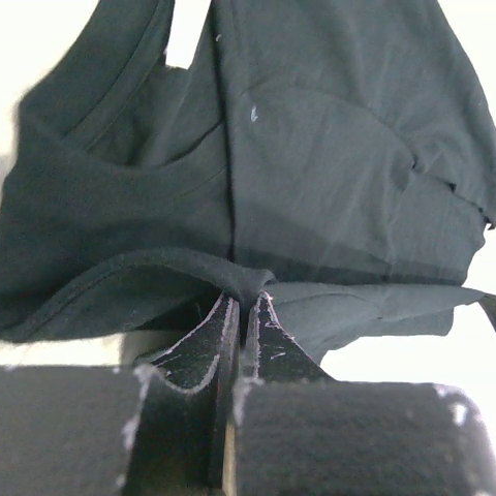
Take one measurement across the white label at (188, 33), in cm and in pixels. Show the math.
Physical span ≈ 1.3 cm
Edges: (170, 30), (200, 35)
Span in the image = √((200 − 170)² + (35 − 30)²) = 30 px
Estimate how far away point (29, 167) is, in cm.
14.4
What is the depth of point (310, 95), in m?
0.24
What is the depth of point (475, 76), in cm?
38.0
